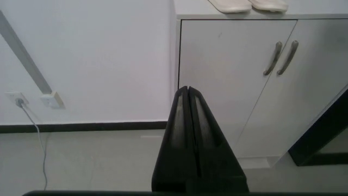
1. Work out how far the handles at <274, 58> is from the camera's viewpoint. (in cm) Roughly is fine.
37 cm
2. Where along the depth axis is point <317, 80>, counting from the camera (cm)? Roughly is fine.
44 cm
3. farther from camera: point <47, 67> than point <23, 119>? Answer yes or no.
no
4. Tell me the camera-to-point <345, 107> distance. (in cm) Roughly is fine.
55 cm
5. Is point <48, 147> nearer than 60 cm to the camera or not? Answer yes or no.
no
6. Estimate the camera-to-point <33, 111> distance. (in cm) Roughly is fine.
78 cm
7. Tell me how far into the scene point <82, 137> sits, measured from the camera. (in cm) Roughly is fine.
87 cm
